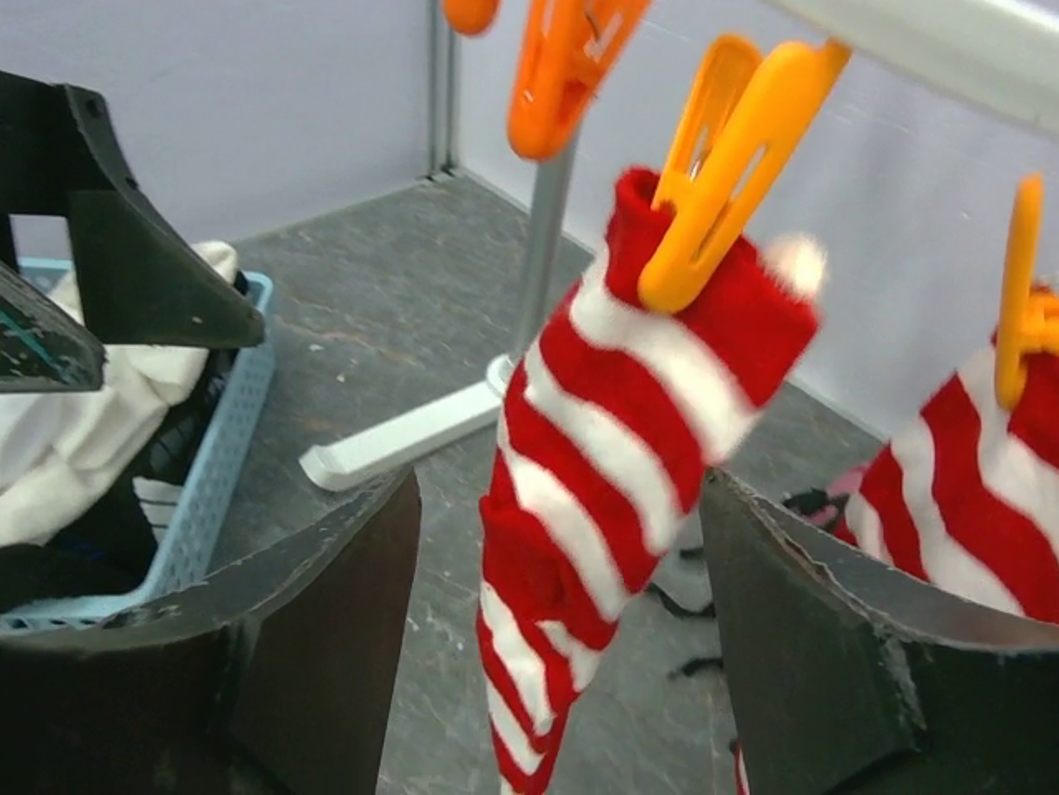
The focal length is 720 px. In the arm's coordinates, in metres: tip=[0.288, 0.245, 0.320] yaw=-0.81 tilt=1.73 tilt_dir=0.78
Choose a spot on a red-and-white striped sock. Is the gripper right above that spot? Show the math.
Red-and-white striped sock: at (641, 388)
Where the gripper would land: (508, 744)
Offset right in the picture ≈ 0.018 m
Offset up in the picture ≈ 0.022 m
Picture right, in the arm's axes = (cos(yaw), sin(yaw)) = (cos(-0.81), sin(-0.81)) = (0.689, -0.724)
Picture up, in the arm's axes = (-sin(yaw), cos(yaw)) = (0.724, 0.689)
Move = offset right × picture right + offset up × picture up = 0.018 × (0.689, -0.724) + 0.022 × (0.724, 0.689) = (0.028, 0.002) m
New position = tip + move = (0.288, 0.245) + (0.028, 0.002) = (0.316, 0.247) m
Length of the move = √(0.028² + 0.002²) = 0.028 m
Lined up (within 0.02 m)? 0.028 ≥ 0.02, so no
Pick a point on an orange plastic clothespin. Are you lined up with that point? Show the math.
Orange plastic clothespin: at (563, 73)
Where the gripper would land: (508, 744)
Offset right in the picture ≈ -0.007 m, after correcting for the viewing angle (in raw pixels, the point is right of the landing spot)
Offset up in the picture ≈ 0.074 m
Picture right, in the arm's axes = (cos(yaw), sin(yaw)) = (cos(-0.81), sin(-0.81)) = (0.689, -0.724)
Picture up, in the arm's axes = (-sin(yaw), cos(yaw)) = (0.724, 0.689)
Move = offset right × picture right + offset up × picture up = -0.007 × (0.689, -0.724) + 0.074 × (0.724, 0.689) = (0.049, 0.056) m
New position = tip + move = (0.288, 0.245) + (0.049, 0.056) = (0.337, 0.301) m
Length of the move = √(0.049² + 0.056²) = 0.074 m
Lined up (within 0.02 m)? 0.074 ≥ 0.02, so no
